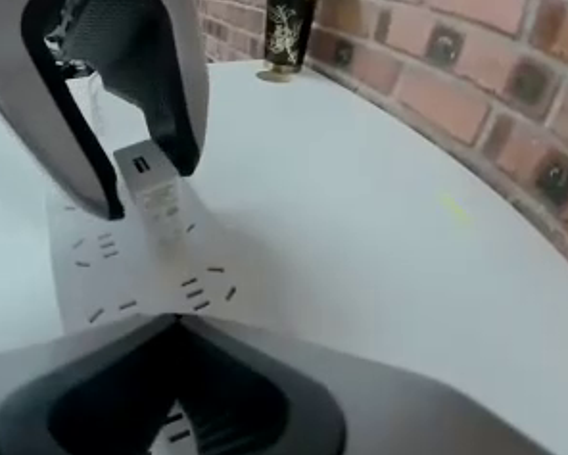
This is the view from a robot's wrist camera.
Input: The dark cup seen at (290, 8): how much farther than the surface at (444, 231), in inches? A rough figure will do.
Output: 5 inches
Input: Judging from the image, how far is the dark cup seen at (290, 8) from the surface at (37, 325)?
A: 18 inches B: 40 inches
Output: A
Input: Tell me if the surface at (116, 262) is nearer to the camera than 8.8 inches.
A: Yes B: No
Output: A
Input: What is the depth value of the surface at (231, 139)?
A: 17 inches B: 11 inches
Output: B
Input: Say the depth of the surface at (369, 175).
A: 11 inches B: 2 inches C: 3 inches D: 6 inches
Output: A
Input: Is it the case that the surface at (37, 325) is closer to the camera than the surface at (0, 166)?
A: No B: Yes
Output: B
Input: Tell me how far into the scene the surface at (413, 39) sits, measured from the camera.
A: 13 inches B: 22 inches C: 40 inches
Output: A
